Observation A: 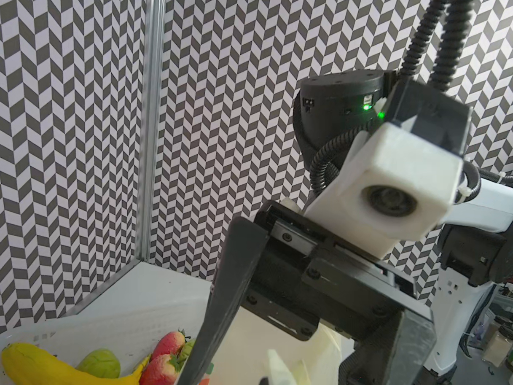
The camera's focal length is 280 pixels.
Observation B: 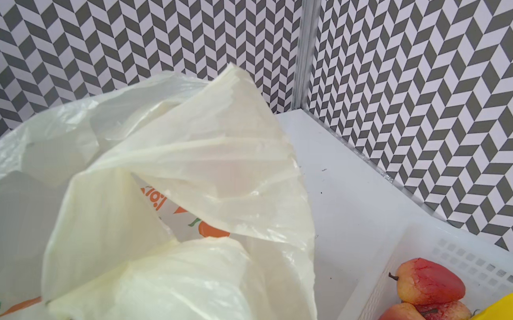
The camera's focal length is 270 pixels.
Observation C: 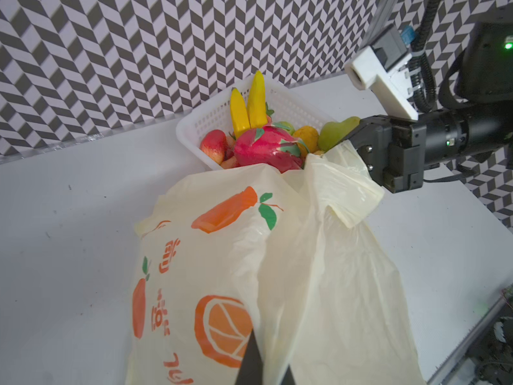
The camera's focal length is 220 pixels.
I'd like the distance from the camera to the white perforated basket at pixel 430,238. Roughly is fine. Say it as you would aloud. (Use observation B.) Thirty-one centimetres
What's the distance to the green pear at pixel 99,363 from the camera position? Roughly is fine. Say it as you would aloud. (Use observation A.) Forty-three centimetres
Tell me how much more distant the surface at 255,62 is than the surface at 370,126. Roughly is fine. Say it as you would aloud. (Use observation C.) Thirty-seven centimetres
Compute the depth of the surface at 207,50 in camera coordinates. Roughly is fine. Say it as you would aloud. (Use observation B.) Sixty-five centimetres
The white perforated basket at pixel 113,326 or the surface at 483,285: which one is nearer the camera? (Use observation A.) The surface at 483,285
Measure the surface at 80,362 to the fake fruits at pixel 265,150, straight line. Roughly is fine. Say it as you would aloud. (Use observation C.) Forty-one centimetres
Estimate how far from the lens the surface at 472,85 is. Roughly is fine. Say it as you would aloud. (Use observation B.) Forty-two centimetres
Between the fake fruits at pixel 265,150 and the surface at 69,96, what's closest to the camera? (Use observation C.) The fake fruits at pixel 265,150
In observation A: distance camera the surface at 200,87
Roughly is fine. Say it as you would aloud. Seventy-six centimetres
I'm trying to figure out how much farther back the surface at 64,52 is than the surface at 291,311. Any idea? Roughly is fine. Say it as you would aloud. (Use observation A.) Thirty-six centimetres
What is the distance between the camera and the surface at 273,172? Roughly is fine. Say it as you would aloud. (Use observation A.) Seventy-eight centimetres
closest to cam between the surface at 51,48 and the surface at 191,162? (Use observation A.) The surface at 51,48
